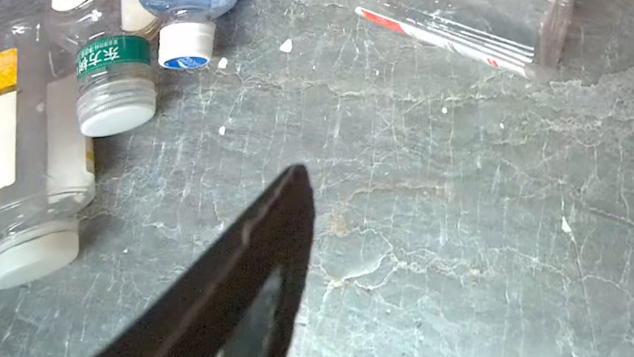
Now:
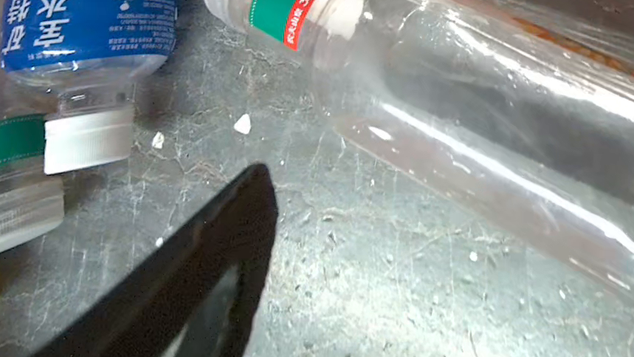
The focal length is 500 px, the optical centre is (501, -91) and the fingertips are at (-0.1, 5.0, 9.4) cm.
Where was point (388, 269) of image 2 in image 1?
[387, 125]
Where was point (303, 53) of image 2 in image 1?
out of view
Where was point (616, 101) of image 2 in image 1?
out of view
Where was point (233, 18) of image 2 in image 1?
out of view
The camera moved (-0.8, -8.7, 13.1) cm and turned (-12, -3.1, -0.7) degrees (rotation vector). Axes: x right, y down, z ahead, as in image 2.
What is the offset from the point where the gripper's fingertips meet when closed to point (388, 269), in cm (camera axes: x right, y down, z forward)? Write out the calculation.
In image 1: (387, 125)
Lens distortion: small
With the camera's turn undone = (387, 125) rotated by (12, 3.1, 0.7) degrees = (420, 7)
Disparity in y = 7 − 269 = -262 px
Pixels from centre = 7 − (-91) = 98 px
Depth = (focal length × move down − pixels from centre × move ahead) ÷ disparity = (500 × (-8.7) − 98 × 13.1) ÷ (-262) = (-4350 − 1283.8) ÷ (-262) = -5633.8 ÷ (-262) = 21.5 cm
Right of the camera ≈ -4.9 cm
Down from the camera ≈ 14.5 cm
From the fingertips = (right, down, depth) − fingertips = (-4.9, 14.5, 21.5) − (-0.1, 5.0, 9.4) = (-4.8, 9.5, 12.1) cm
Between the fingers? no
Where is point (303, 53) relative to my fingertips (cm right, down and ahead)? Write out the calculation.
In image 1: out of view, so can't triangulate
Estimated depth ≈ 19.8 cm
Right of the camera ≈ -7.8 cm
Down from the camera ≈ 5.4 cm
From the fingertips = (right, down, depth) − fingertips = (-7.8, 5.4, 19.8) − (-0.1, 5.0, 9.4) = (-7.7, 0.4, 10.4) cm
Between the fingers? no
